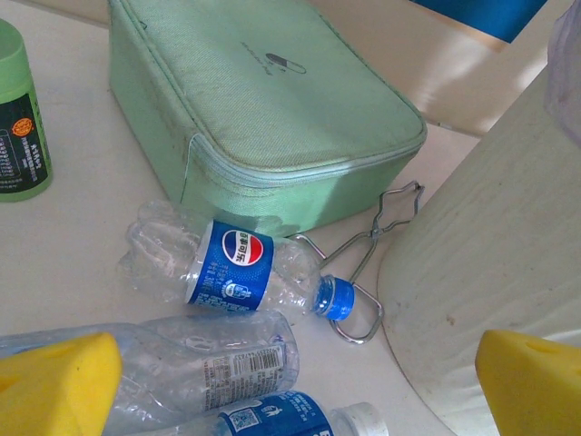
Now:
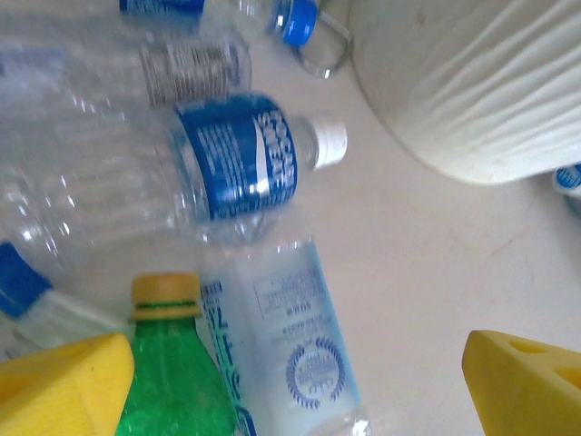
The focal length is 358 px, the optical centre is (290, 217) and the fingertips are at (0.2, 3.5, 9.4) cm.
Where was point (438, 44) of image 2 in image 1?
[470, 346]
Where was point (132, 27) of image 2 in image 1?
[200, 337]
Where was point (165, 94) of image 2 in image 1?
[220, 398]
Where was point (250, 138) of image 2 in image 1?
out of view
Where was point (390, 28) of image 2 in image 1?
[421, 315]
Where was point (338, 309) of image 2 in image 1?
out of view
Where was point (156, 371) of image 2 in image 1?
out of view
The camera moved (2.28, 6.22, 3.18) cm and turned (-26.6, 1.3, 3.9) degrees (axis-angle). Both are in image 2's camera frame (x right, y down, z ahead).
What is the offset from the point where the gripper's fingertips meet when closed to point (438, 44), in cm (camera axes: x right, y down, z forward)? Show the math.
In image 1: (470, 346)
Lens distortion: small
Without the rotation = (470, 346) rotated by (26.6, -1.3, -3.9) degrees = (454, 163)
Disparity in y = 163 - 44 = 119 px
Pixels from centre = 163 - 217 = -54 px
Depth = (focal length * move down - pixels from centre * move ahead) / disparity = (358 * 6.22 - (-54) * 3.18) / 119 = (2226.76 - (-171.72)) / 119 = 2398.48 / 119 = 20.2 cm
Right of the camera = (x - centre x) * depth / focal length = (438 - 290) * 20.2 / 358 = 8.4 cm
Down from the camera = (y - centre y) * depth / focal length = (44 - 217) * 20.2 / 358 = -9.8 cm
Offset = (right, down, depth) - fingertips = (8.4, -9.8, 20.2) - (0.2, 3.5, 9.4) = (8.2, -13.3, 10.8) cm
Is that point where the fingertips would close? no
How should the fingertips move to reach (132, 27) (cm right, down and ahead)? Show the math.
In image 1: (200, 337)
Lens distortion: small
Without the rotation = (200, 337) rotated by (26.6, -1.3, -3.9) degrees = (198, 172)
Disparity in y = 172 - 27 = 145 px
Pixels from centre = 172 - 217 = -45 px
Depth = (focal length * move down - pixels from centre * move ahead) / disparity = (358 * 6.22 - (-45) * 3.18) / 145 = (2226.76 - (-143.1)) / 145 = 2369.86 / 145 = 16.3 cm
Right of the camera = (x - centre x) * depth / focal length = (132 - 290) * 16.3 / 358 = -7.2 cm
Down from the camera = (y - centre y) * depth / focal length = (27 - 217) * 16.3 / 358 = -8.7 cm
Offset = (right, down, depth) - fingertips = (-7.2, -8.7, 16.3) - (0.2, 3.5, 9.4) = (-7.4, -12.2, 6.9) cm
Is that point where the fingertips would close? no
